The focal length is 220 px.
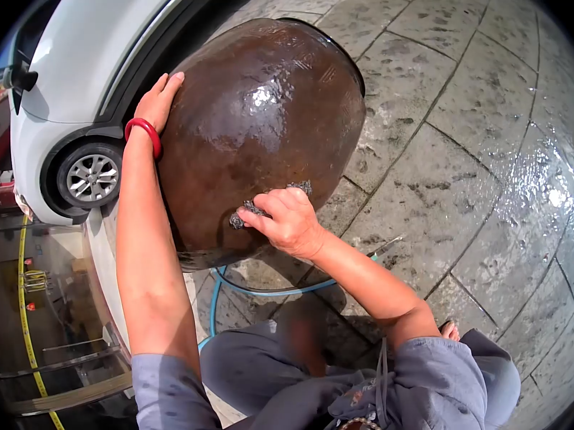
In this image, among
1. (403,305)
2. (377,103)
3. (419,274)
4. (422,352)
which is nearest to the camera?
(422,352)

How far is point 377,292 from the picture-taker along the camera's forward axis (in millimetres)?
304

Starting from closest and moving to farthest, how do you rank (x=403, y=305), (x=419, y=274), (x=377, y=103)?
(x=403, y=305), (x=419, y=274), (x=377, y=103)

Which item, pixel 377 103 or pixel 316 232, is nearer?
pixel 316 232

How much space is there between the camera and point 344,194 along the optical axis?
603mm

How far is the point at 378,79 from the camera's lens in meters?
0.562

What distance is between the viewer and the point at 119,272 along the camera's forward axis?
0.643 ft

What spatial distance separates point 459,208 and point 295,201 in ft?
1.516

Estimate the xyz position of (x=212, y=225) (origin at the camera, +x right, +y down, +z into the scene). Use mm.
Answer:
(-115, 15, 328)

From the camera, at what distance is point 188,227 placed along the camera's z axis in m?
0.331

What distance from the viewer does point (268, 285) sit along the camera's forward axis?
0.704m

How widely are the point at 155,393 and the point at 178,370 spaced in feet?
0.123

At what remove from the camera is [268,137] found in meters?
0.275

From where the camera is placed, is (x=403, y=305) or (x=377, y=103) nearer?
(x=403, y=305)

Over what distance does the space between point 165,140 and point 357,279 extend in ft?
1.166

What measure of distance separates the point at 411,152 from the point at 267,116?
0.445m

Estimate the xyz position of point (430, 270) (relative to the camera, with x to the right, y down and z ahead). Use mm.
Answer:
(379, 142, 477)

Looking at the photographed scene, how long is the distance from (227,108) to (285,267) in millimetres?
528

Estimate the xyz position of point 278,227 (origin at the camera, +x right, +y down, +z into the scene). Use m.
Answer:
(-0.011, 0.017, 0.284)

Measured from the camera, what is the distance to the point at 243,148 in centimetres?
27.3

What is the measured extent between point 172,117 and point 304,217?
242mm

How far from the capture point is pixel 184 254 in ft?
1.242

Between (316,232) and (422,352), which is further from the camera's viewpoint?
(316,232)
